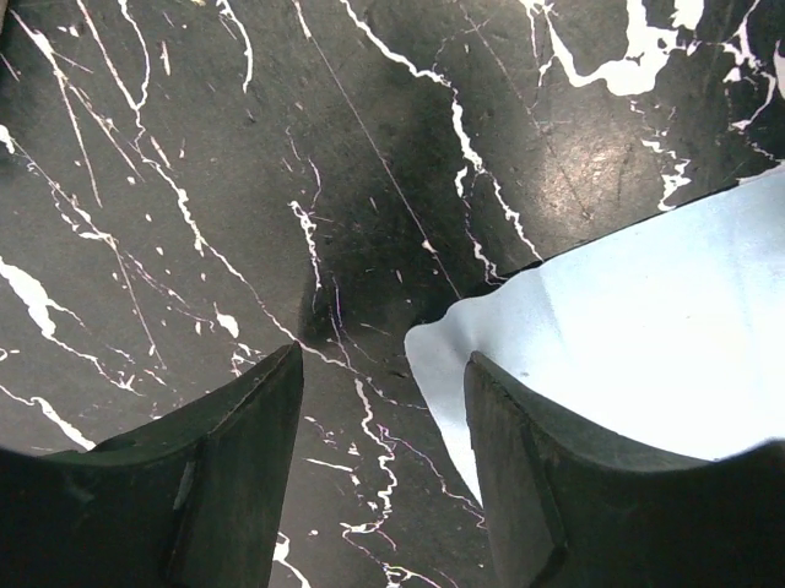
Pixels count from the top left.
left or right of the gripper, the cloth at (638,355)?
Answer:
Right
